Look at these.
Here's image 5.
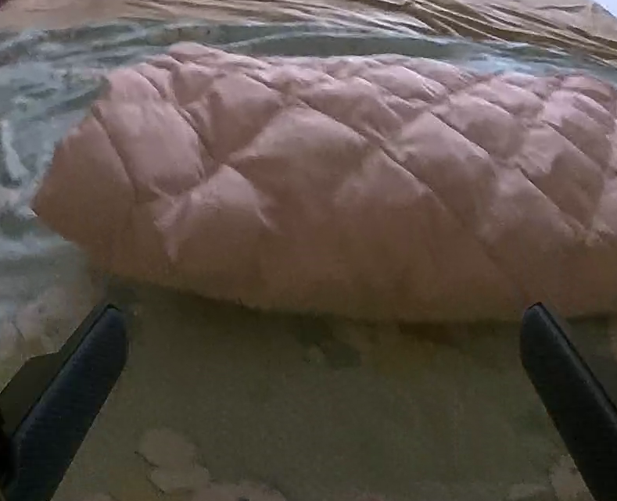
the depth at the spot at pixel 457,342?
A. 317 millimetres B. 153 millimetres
A. 317 millimetres
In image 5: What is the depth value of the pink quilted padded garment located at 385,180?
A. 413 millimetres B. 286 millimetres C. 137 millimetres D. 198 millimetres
B. 286 millimetres
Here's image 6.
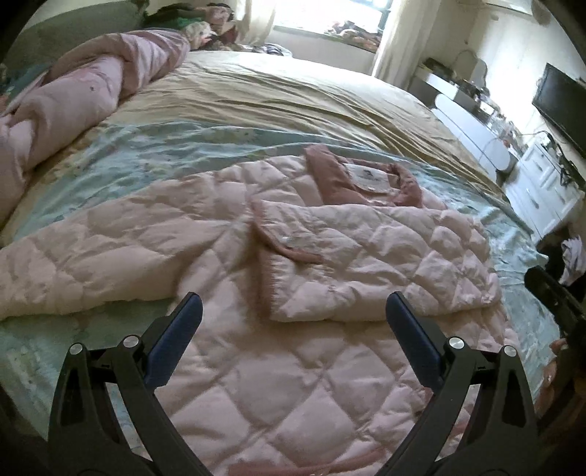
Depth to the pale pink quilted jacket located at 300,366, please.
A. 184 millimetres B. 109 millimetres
A. 184 millimetres
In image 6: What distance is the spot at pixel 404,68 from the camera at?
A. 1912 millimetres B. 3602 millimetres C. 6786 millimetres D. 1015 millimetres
A. 1912 millimetres
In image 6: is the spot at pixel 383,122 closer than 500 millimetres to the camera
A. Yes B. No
B. No
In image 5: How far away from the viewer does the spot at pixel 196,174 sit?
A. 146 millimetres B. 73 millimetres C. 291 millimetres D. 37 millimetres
C. 291 millimetres
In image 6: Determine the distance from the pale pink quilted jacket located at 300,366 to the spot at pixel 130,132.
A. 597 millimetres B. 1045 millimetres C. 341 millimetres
A. 597 millimetres
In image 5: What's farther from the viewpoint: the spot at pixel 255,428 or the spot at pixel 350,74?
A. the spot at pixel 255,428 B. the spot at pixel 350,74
B. the spot at pixel 350,74
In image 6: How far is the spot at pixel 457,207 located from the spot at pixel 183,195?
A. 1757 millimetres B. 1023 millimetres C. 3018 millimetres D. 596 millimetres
D. 596 millimetres
